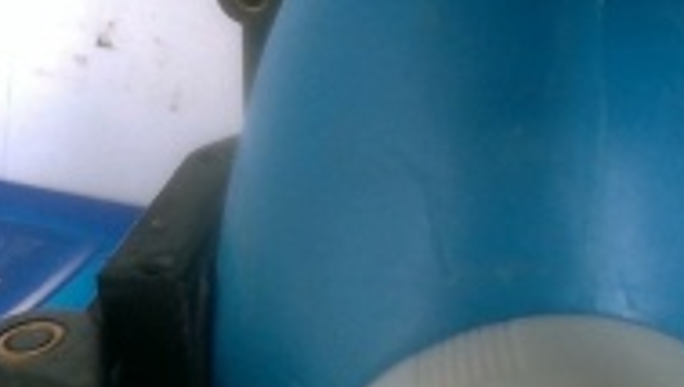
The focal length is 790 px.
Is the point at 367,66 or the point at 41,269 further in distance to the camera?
the point at 41,269

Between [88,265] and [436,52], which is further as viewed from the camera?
[88,265]

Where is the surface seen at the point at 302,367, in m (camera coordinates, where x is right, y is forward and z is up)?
(-0.003, 0.070, -0.015)

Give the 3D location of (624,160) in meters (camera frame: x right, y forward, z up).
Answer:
(0.023, 0.063, 0.003)

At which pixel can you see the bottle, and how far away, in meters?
(526, 139), 0.064 meters

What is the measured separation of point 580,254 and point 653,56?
0.059ft

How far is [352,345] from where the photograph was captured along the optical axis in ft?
0.22

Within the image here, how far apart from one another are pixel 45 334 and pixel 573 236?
0.05 m

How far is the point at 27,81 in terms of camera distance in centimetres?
37.4

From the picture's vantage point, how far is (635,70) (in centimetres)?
6.4

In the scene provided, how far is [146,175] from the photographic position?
385 mm

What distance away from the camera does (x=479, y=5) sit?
66 mm

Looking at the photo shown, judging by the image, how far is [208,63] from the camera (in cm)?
36.4

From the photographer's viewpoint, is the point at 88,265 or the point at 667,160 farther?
the point at 88,265

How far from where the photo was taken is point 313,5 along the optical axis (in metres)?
0.07

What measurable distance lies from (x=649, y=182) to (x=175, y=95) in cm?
32.7

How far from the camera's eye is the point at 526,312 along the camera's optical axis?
6.2 cm

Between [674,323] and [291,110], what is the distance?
38 millimetres
